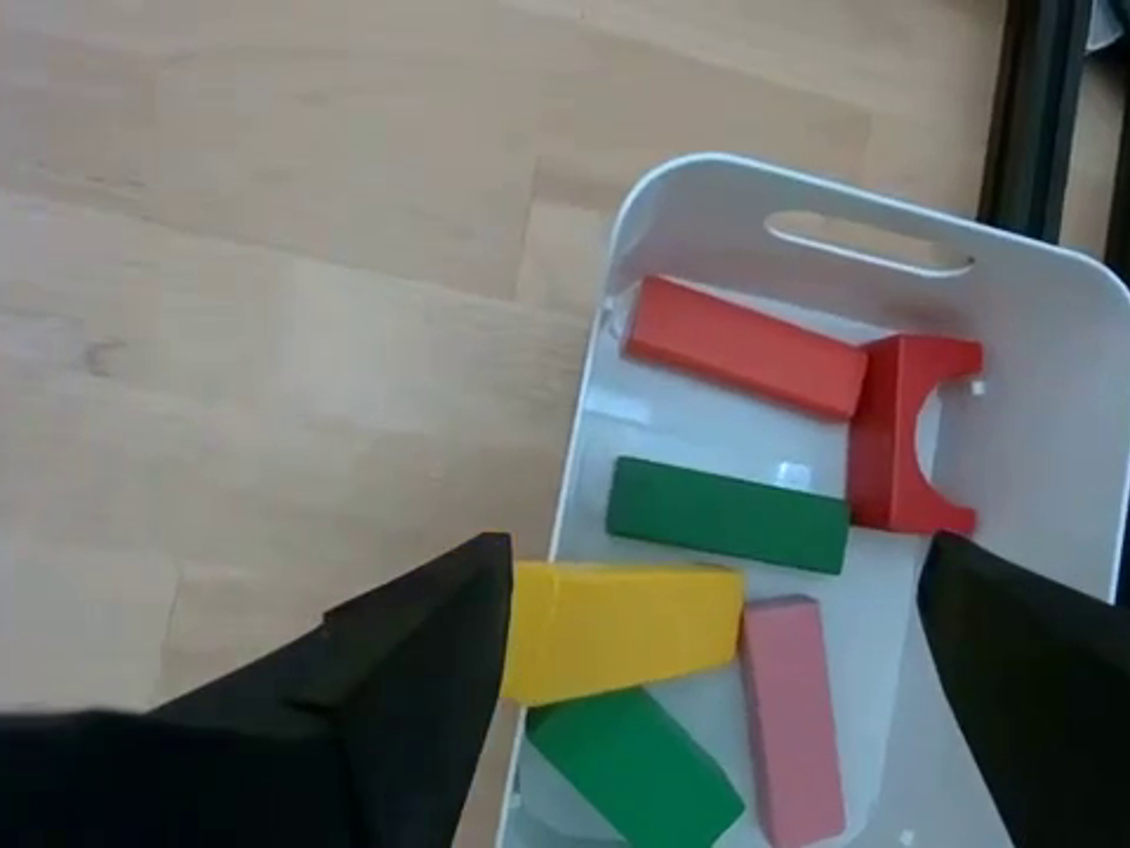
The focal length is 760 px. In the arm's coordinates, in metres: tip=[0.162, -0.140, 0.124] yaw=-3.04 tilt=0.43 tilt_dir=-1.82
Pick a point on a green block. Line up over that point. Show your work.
Green block: pixel (683, 507)
Where the gripper would land: (625, 505)
Error right in the picture ≈ 0.018 m
Error up in the picture ≈ -0.001 m
Picture right, in the arm's axes = (cos(yaw), sin(yaw)) = (cos(-3.04), sin(-3.04)) = (-0.995, -0.101)
Picture up, in the arm's axes = (-sin(yaw), cos(yaw)) = (0.101, -0.995)
Move = error right · picture right + error up · picture up = 0.018 · (-0.995, -0.101) + (-0.001) · (0.101, -0.995) = (-0.018, -0.001) m
Goal = tip + move = (0.162, -0.140) + (-0.018, -0.001) = (0.144, -0.141) m
Distance to move = √((-0.018)² + (-0.001)²) = 0.018 m
Lined up to begin with (within 0.02 m)? 0.018 < 0.02, so yes
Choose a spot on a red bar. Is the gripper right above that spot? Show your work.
Red bar: pixel (700, 333)
Where the gripper would land: (625, 505)
Error right in the picture ≈ 0.023 m
Error up in the picture ≈ 0.053 m
Picture right, in the arm's axes = (cos(yaw), sin(yaw)) = (cos(-3.04), sin(-3.04)) = (-0.995, -0.101)
Picture up, in the arm's axes = (-sin(yaw), cos(yaw)) = (0.101, -0.995)
Move = error right · picture right + error up · picture up = 0.023 · (-0.995, -0.101) + 0.053 · (0.101, -0.995) = (-0.018, -0.055) m
Goal = tip + move = (0.162, -0.140) + (-0.018, -0.055) = (0.144, -0.195) m
Distance to move = √((-0.018)² + (-0.055)²) = 0.058 m
Lined up (within 0.02 m)? 0.058 ≥ 0.02, so no
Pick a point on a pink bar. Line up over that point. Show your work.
Pink bar: pixel (782, 651)
Where the gripper would land: (625, 505)
Error right in the picture ≈ 0.050 m
Error up in the picture ≈ -0.045 m
Picture right, in the arm's axes = (cos(yaw), sin(yaw)) = (cos(-3.04), sin(-3.04)) = (-0.995, -0.101)
Picture up, in the arm's axes = (-sin(yaw), cos(yaw)) = (0.101, -0.995)
Move = error right · picture right + error up · picture up = 0.050 · (-0.995, -0.101) + (-0.045) · (0.101, -0.995) = (-0.054, 0.040) m
Goal = tip + move = (0.162, -0.140) + (-0.054, 0.040) = (0.108, -0.100) m
Distance to move = √((-0.054)² + 0.040²) = 0.067 m
Lined up to begin with (within 0.02 m)? 0.067 ≥ 0.02, so no
